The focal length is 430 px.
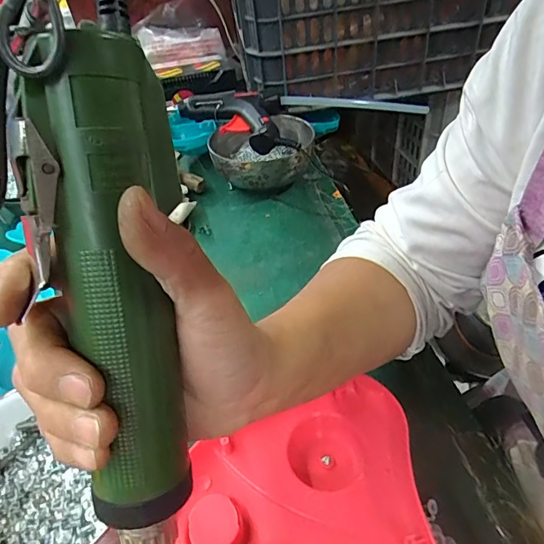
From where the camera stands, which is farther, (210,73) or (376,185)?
(376,185)

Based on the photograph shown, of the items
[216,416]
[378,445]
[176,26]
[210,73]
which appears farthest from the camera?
[176,26]

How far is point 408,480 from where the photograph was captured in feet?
0.922

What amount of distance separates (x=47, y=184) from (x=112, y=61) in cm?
4.8

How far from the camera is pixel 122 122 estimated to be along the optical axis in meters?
0.155

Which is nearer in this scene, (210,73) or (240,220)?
(240,220)

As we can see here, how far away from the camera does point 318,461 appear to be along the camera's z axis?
323mm

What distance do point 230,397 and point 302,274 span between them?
317 mm

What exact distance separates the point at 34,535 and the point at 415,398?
31.1 centimetres

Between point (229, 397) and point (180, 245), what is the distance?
79 mm

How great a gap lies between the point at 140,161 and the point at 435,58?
2.006ft

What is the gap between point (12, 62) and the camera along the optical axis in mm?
138

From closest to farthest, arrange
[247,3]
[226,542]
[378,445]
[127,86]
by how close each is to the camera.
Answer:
1. [127,86]
2. [226,542]
3. [378,445]
4. [247,3]

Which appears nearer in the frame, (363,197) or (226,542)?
(226,542)

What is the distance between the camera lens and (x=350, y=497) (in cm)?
28.4

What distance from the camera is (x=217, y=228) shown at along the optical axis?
56.3 cm

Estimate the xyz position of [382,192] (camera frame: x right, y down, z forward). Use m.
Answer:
(0.242, -0.173, 0.946)

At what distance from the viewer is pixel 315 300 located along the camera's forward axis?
27.8 centimetres

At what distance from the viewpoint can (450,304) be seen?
1.113 feet

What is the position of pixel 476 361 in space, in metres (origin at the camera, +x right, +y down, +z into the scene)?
(0.314, 0.137, 0.667)

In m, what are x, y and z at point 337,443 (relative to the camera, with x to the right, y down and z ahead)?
(0.049, 0.128, 0.325)

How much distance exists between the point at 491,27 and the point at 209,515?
0.691 meters

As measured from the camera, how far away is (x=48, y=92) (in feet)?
0.477
